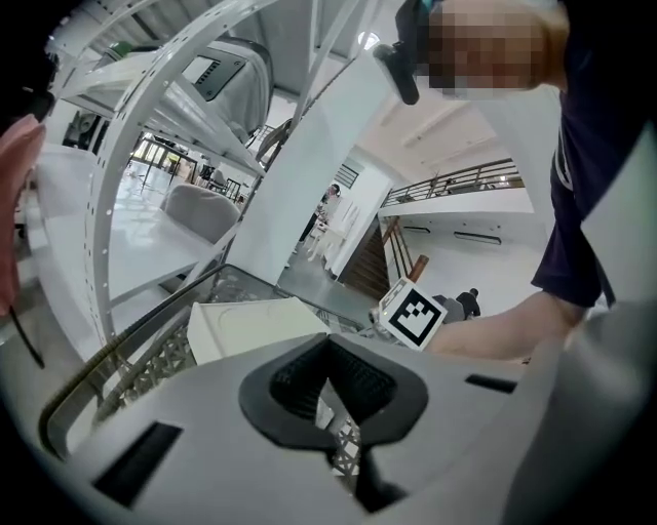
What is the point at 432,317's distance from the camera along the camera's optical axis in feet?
0.541

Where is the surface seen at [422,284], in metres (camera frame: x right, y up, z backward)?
(2.598, -0.641, -3.871)

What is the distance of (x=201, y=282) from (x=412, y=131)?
6477 mm

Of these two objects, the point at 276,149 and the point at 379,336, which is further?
the point at 276,149

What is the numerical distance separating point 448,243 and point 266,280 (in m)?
4.570

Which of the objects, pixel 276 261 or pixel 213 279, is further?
pixel 276 261

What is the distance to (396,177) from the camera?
537.6 centimetres

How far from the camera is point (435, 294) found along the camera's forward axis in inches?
132.75

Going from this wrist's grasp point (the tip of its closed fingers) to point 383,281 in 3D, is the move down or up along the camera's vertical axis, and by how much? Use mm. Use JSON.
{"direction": "down", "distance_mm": 411}

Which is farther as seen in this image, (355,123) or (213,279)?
(355,123)

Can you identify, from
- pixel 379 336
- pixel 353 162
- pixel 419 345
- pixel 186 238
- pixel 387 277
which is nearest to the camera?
pixel 419 345

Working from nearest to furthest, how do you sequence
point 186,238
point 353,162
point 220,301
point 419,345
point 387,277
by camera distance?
point 419,345 < point 220,301 < point 186,238 < point 387,277 < point 353,162

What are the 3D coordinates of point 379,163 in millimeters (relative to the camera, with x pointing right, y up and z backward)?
(1977, 3799, -5258)

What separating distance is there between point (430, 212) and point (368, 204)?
69.89 inches

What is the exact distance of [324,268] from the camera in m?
3.329

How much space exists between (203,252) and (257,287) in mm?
284

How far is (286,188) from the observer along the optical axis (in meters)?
0.497

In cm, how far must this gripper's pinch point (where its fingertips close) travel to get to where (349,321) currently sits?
53.7

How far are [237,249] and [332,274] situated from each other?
239.3 cm

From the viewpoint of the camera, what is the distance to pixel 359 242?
8.748 feet

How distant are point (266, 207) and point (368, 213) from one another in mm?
2393

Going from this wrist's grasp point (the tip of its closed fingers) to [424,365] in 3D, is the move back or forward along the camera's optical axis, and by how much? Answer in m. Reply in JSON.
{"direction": "back", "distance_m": 0.052}

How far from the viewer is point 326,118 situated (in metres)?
0.447

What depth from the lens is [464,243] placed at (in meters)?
3.086

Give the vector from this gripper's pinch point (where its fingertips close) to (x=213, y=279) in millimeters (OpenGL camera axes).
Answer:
(-343, 1, -280)

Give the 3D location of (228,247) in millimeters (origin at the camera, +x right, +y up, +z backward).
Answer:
(-395, 55, -551)

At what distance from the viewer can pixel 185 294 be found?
281mm
